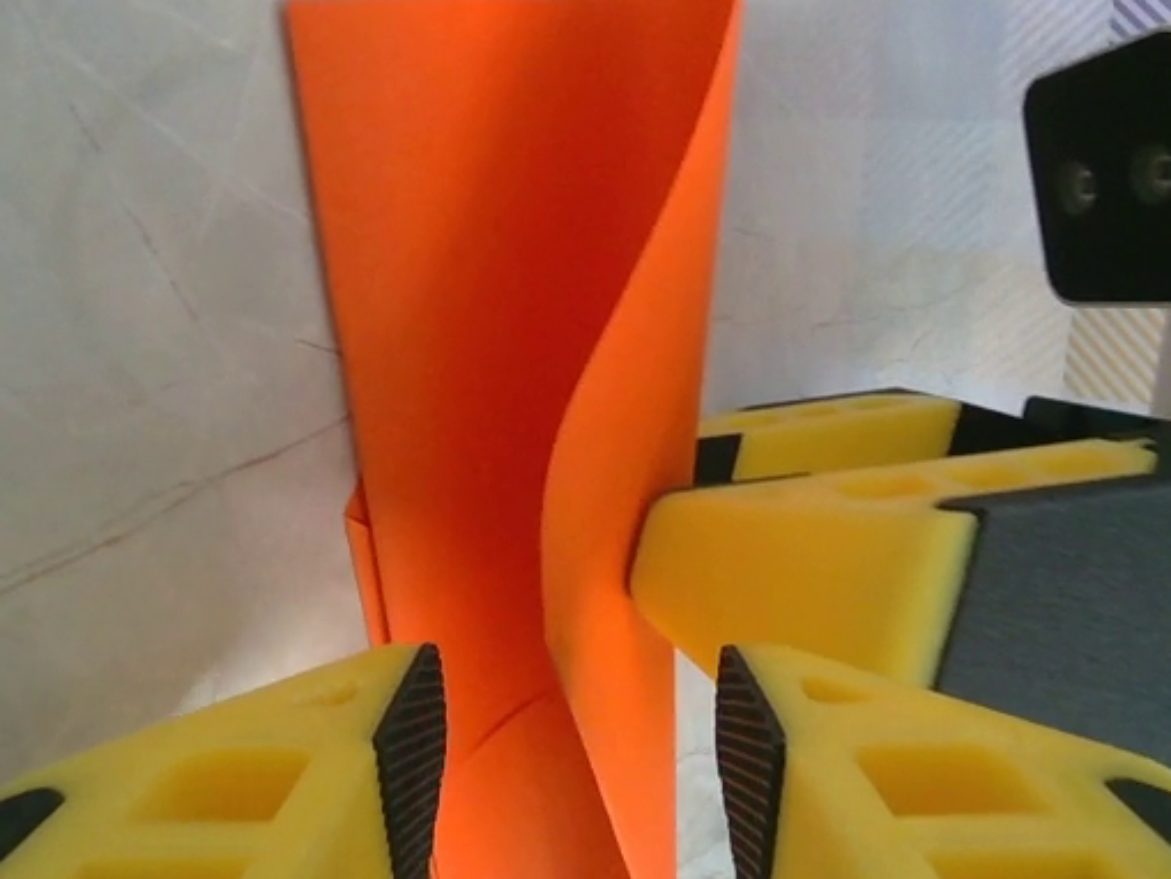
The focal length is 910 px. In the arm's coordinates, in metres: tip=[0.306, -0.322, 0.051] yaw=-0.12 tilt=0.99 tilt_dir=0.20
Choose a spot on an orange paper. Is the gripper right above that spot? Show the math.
Orange paper: at (516, 150)
Going straight down, the gripper lands at: (376, 613)
Offset right in the picture ≈ 0.025 m
Offset up in the picture ≈ 0.055 m
Picture right, in the arm's axes = (cos(yaw), sin(yaw)) = (cos(-0.12), sin(-0.12)) = (0.993, -0.120)
Picture up, in the arm's axes = (-sin(yaw), cos(yaw)) = (0.120, 0.993)
Move = offset right × picture right + offset up × picture up = 0.025 × (0.993, -0.120) + 0.055 × (0.120, 0.993) = (0.031, 0.052) m
New position = tip + move = (0.306, -0.322) + (0.031, 0.052) = (0.337, -0.270) m
Length of the move = √(0.031² + 0.052²) = 0.061 m
Lined up (within 0.02 m)? 0.061 ≥ 0.02, so no
